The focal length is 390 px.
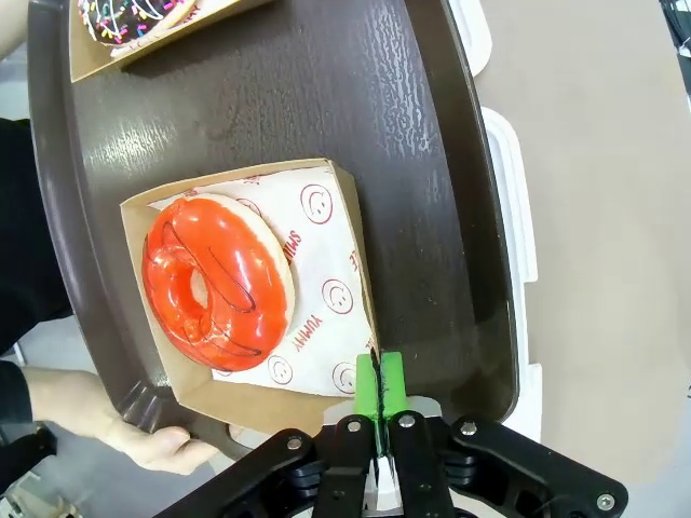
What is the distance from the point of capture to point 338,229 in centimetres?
17.2

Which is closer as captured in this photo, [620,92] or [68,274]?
[68,274]

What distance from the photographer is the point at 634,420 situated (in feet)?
1.322

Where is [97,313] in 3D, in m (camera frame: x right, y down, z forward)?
(-0.187, 0.037, 0.254)

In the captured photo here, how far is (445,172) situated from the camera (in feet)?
0.580

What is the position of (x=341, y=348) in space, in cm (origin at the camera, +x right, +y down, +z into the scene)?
(-0.1, 4.1, 19.0)

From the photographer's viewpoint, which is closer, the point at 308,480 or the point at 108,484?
the point at 308,480

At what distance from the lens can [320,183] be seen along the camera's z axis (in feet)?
0.560

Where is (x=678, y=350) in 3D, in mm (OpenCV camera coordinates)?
(436, 112, 366)

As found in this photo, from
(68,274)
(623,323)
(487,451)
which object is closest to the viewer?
(487,451)

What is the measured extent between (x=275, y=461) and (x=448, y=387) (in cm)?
13.7

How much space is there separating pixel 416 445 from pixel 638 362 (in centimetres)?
46.4

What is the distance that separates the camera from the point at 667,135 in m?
0.311

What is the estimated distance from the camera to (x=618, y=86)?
1.030ft

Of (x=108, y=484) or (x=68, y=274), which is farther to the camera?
(x=108, y=484)

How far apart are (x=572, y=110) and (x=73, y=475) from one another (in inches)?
151.55

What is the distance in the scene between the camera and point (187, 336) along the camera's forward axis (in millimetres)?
187

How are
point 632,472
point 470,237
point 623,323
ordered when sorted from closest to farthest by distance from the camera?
point 470,237 → point 623,323 → point 632,472

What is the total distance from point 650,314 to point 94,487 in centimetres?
360.4

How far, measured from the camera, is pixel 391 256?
0.632ft

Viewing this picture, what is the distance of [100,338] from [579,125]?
480 mm

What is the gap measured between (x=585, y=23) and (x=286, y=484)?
468 millimetres

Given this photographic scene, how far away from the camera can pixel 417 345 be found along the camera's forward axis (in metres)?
0.201
